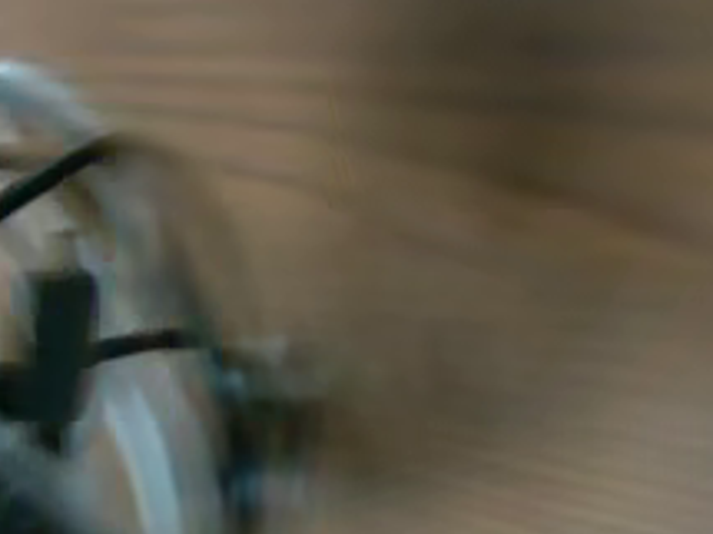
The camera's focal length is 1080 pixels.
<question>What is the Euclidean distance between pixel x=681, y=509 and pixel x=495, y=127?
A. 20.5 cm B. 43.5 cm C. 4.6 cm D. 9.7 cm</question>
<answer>D.</answer>
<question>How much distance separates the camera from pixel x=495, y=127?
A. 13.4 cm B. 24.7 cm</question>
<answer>B.</answer>
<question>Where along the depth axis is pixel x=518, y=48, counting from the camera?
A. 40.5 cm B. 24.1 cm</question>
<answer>B.</answer>
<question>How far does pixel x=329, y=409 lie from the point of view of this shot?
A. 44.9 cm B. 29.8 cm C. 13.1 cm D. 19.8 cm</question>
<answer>B.</answer>
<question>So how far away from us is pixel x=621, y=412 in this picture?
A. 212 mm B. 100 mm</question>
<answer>A.</answer>
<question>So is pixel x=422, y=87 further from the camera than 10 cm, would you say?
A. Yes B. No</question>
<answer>A.</answer>
